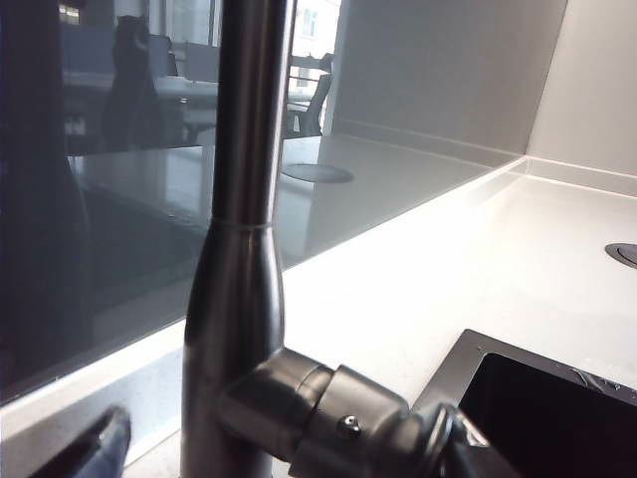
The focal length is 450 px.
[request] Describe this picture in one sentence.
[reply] A dark metal faucet stands in front of a black sink set in a white countertop, with a glossy grey panel behind it reflecting an office with desks and chairs.
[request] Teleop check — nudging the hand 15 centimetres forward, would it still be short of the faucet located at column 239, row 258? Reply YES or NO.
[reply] NO
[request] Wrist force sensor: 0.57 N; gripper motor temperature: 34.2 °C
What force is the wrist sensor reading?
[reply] 0.57 N
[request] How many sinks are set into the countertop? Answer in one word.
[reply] One
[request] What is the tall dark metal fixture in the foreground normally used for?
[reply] Supplying running water
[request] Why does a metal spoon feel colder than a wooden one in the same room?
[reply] Metal conducts heat away from your hand faster than wood does.
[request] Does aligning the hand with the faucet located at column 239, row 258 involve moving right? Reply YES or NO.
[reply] NO
